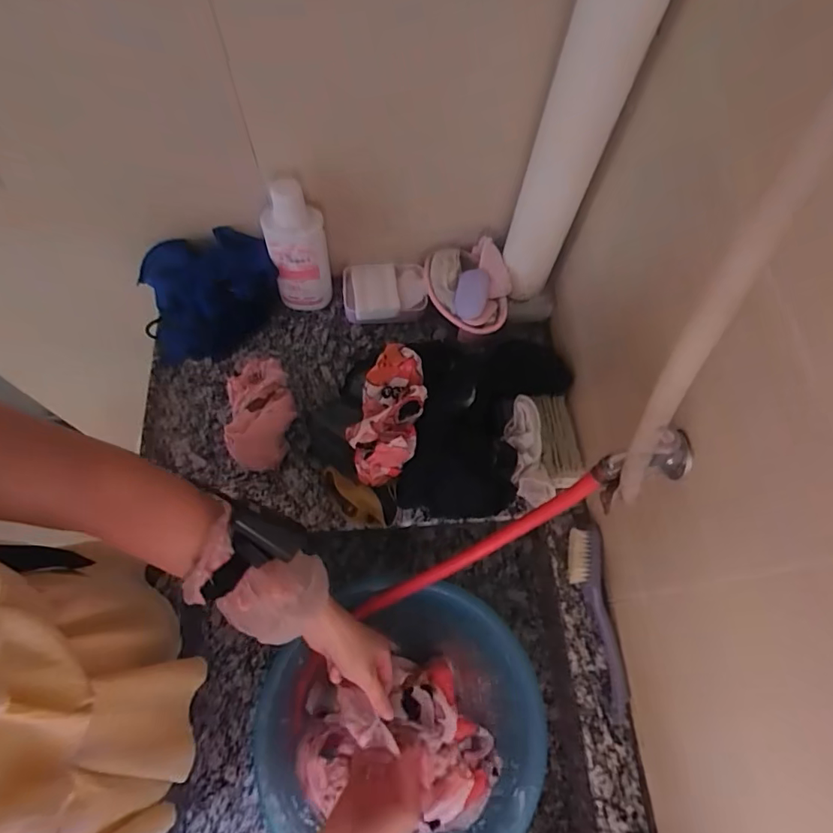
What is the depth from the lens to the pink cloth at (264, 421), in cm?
69.2
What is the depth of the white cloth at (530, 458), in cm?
69.3
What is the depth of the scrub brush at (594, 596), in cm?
63.1
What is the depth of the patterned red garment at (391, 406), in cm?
63.4
